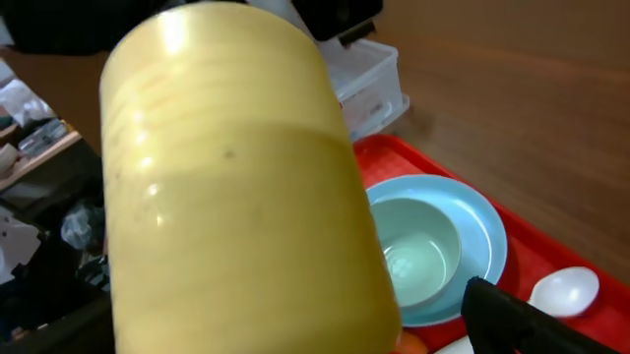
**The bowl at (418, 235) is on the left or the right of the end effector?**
right

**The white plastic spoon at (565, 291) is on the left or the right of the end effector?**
right

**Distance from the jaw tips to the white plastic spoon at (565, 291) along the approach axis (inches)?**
5.0 in

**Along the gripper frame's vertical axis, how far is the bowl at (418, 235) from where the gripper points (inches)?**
down by 5.5 in

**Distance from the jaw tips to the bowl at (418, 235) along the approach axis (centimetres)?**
22.8 cm

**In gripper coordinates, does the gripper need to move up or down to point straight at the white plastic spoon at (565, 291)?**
down

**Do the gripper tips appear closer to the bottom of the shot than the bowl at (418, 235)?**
yes

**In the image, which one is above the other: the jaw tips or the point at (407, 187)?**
the point at (407, 187)

